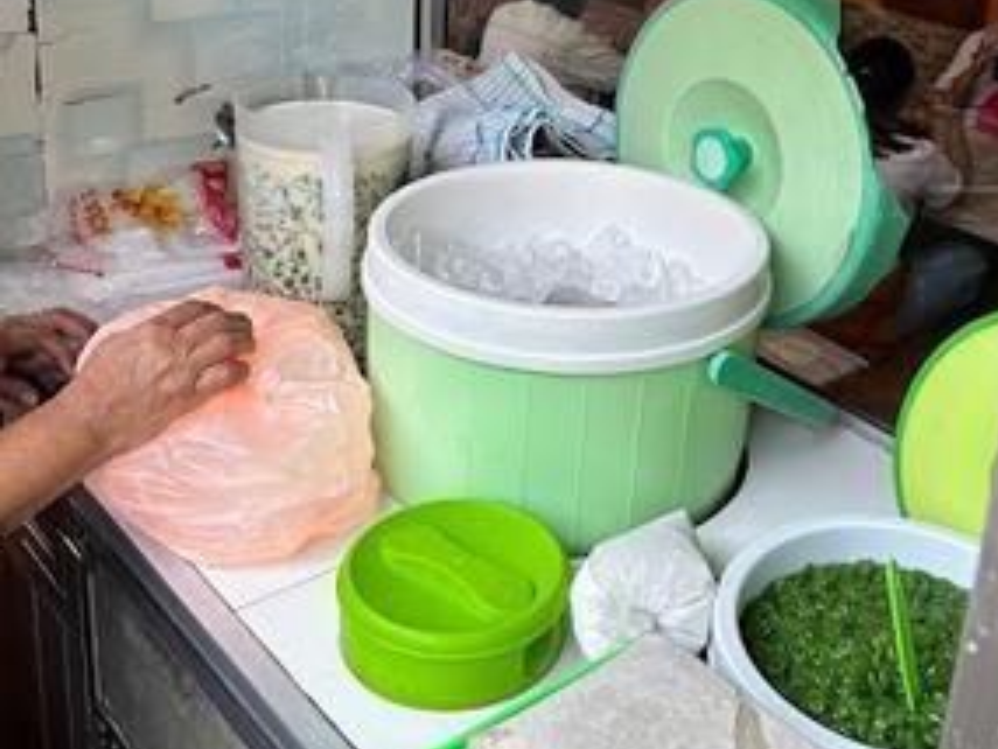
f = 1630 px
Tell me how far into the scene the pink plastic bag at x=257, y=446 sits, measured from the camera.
~43.8 inches
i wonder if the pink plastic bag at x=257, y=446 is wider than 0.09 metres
yep
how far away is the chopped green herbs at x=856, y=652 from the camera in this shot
~39.2 inches
